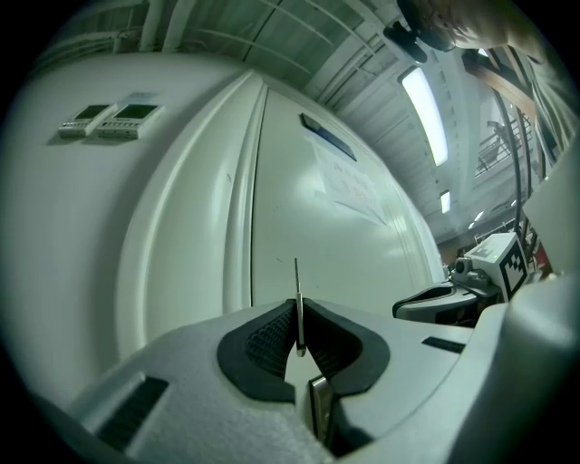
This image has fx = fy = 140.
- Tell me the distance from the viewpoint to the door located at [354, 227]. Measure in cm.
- 29 cm
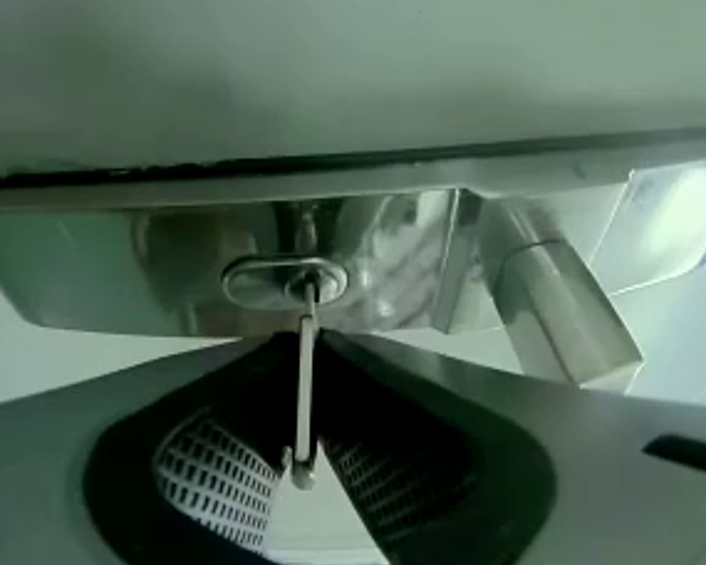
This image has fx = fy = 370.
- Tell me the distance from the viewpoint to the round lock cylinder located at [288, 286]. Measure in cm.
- 12 cm
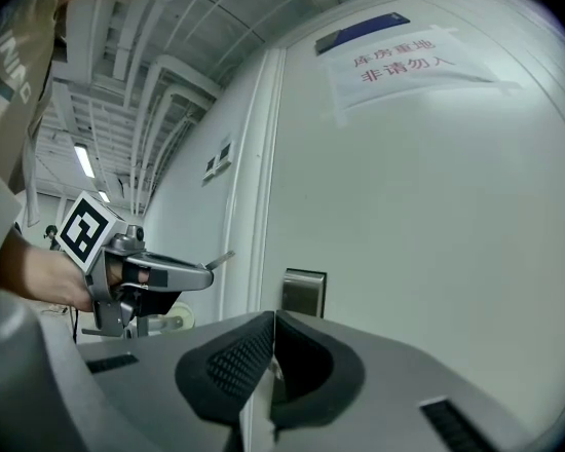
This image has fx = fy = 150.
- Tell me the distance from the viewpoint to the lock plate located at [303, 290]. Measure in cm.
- 22 cm
